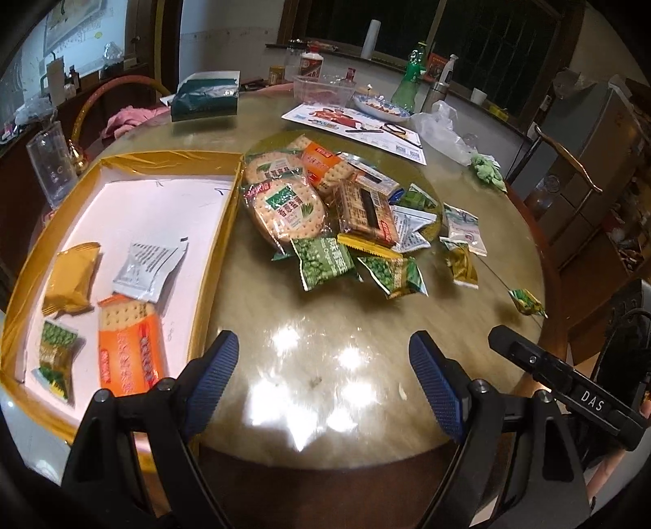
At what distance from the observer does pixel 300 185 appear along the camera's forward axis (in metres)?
0.25

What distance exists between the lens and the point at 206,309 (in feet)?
0.53

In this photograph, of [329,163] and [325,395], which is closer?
[325,395]

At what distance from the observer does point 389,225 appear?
0.853 feet

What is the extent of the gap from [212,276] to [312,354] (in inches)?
4.30

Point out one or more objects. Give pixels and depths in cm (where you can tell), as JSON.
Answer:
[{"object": "puffy yellow packet", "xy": [72, 280]}, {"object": "orange cracker pack", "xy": [129, 350], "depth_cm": 12.9}, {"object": "shallow rectangular tray", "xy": [215, 243], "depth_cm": 17.7}, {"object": "flat silver sachet", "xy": [147, 264], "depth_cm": 16.6}, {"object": "small green pea packet", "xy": [57, 350]}]

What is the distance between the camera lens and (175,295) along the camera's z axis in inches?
7.21

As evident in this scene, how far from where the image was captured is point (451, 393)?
0.232 feet

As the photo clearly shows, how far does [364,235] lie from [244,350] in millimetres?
154

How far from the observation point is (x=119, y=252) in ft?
0.63

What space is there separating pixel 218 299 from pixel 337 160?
0.22 m

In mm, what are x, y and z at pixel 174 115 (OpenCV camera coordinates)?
(-289, -298, 355)

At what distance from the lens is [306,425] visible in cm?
17.7

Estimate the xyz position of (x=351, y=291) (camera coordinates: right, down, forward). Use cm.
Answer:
(3.0, 2.4, 26.4)

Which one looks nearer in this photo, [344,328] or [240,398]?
[240,398]

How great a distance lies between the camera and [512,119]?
107.6 cm

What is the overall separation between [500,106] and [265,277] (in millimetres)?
1827

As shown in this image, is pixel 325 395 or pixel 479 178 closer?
pixel 325 395
